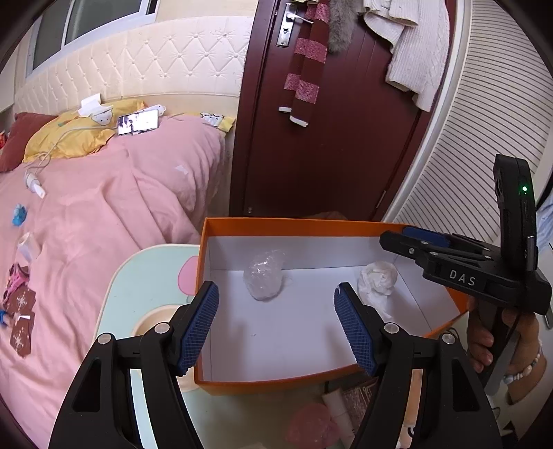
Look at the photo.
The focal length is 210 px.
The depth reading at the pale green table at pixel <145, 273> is 18.6 cm.
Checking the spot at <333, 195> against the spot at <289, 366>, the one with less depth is the spot at <289, 366>.
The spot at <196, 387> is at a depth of 11.9 cm.
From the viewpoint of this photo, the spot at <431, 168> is 71.7 cm away.
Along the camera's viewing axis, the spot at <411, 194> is 85.2 cm out.
